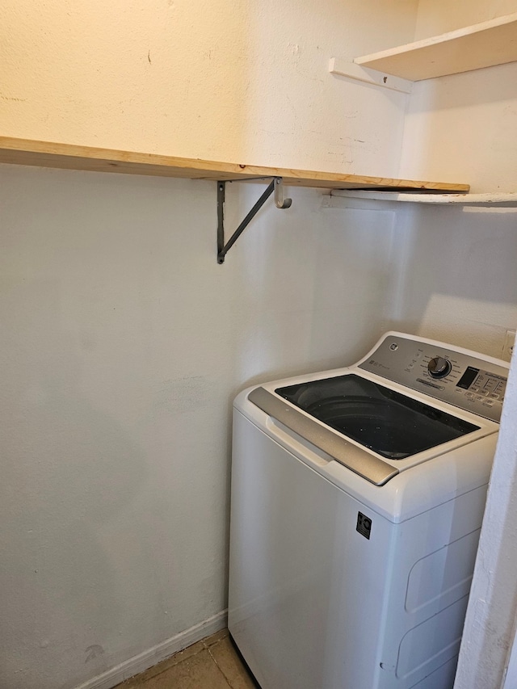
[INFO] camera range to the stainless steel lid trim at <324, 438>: 1.7 meters.
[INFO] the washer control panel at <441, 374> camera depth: 2.0 meters.
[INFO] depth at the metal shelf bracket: 1.8 meters.
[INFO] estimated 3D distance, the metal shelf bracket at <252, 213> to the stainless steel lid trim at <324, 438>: 0.7 meters.
